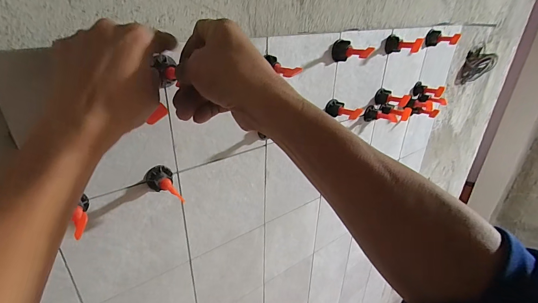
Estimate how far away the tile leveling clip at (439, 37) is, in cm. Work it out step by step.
Edge pixels: (424, 38), (461, 35)
Physical size ~ 7.6 cm
Size in pixels = sqrt((461 - 424)**2 + (38 - 35)**2) = 37 px
Focal length ~ 300 px
Depth = focal length * physical size / size in pixels = 300 * 7.6 / 37 = 61.6 cm
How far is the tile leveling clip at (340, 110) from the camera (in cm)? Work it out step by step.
Edge pixels: (326, 104), (359, 116)
Physical size ~ 6.1 cm
Size in pixels = sqrt((359 - 326)**2 + (116 - 104)**2) = 35 px
Depth = focal length * physical size / size in pixels = 300 * 6.1 / 35 = 52.3 cm
